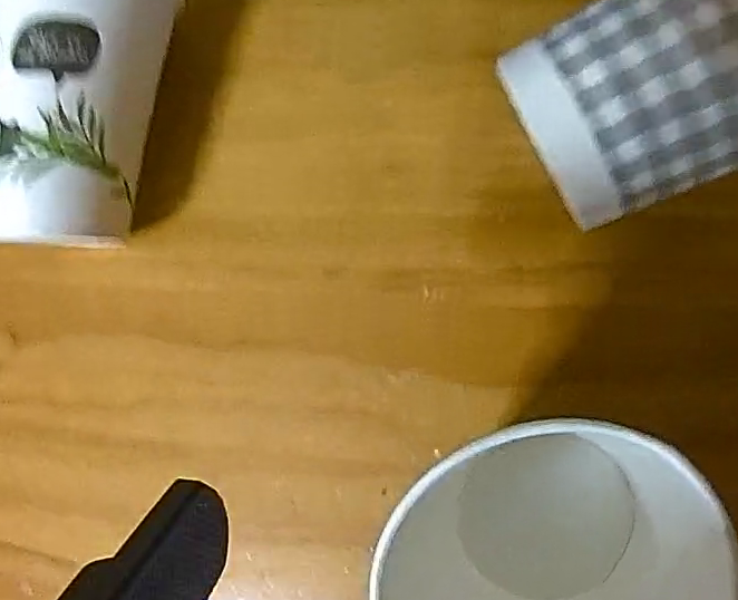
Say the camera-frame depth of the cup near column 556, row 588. The camera is 7.2 inches from the cup near column 556, row 588.
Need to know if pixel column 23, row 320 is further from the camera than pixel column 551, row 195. Yes.
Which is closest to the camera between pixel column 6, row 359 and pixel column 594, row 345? Closer: pixel column 594, row 345
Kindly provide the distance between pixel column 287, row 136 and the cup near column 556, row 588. I'd say 6.5 inches.
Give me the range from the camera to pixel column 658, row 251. 7.6 inches.
